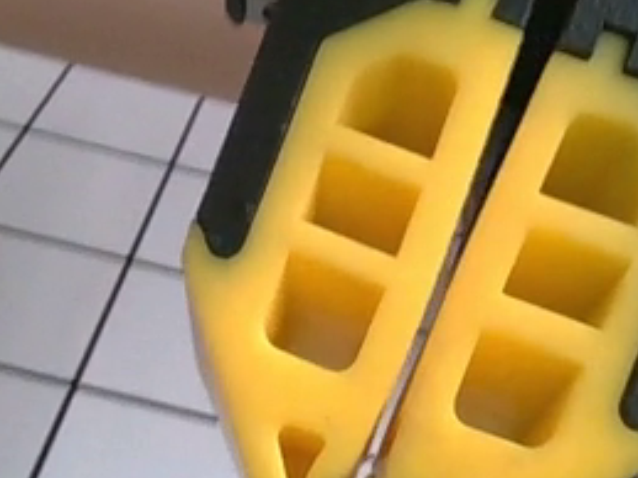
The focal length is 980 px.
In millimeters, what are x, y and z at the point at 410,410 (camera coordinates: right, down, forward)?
(9, 17, 98)

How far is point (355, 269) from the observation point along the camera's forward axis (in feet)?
0.327

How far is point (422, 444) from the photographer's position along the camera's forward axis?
0.319 feet

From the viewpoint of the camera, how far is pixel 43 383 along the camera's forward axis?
1.589 feet

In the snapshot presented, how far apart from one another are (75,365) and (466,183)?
427 millimetres

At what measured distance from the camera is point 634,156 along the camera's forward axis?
0.335 feet

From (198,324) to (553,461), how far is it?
0.038m

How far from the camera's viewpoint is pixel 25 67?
69.7 cm

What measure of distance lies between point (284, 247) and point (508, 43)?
3.2 cm

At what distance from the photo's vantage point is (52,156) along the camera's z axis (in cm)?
62.5

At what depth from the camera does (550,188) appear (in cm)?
10.9

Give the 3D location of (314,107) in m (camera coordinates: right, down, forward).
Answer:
(-0.001, -0.014, 0.102)

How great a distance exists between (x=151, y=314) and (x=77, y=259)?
5.9 cm

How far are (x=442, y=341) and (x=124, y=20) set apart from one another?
0.702m

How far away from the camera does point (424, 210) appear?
0.100 m

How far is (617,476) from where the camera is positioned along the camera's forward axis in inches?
3.80

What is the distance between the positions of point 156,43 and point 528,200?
69.8cm

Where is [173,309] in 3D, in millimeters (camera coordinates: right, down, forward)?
(-81, 39, 543)
